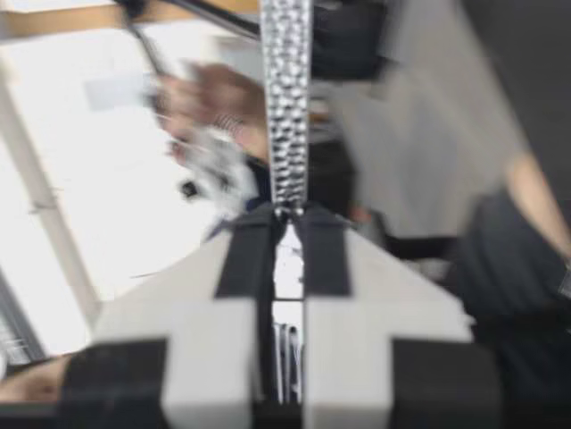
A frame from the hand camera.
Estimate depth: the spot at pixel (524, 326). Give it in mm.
Around 488 mm.
